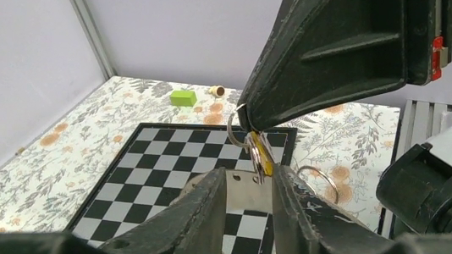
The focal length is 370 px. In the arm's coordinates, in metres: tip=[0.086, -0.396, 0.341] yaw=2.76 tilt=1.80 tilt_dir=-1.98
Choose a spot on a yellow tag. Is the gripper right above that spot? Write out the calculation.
Yellow tag: pixel (256, 138)
Spot straight below the gripper: below the image
Gap right in the image: about 0.004 m
Gap up in the image: about 0.014 m
Image right, in the arm's axes = (cos(yaw), sin(yaw)) = (cos(2.76), sin(2.76)) = (-0.928, 0.372)
Image up, in the arm's axes = (-sin(yaw), cos(yaw)) = (-0.372, -0.928)
Move = gap right * image right + gap up * image up = 0.004 * (-0.928, 0.372) + 0.014 * (-0.372, -0.928) = (-0.009, -0.012) m
New position = tip + move = (0.086, -0.396) + (-0.009, -0.012) = (0.077, -0.408) m
Distance to move = sqrt((-0.009)^2 + (-0.012)^2) = 0.015 m
Lined up (within 0.02 m)? 0.015 < 0.02, so yes
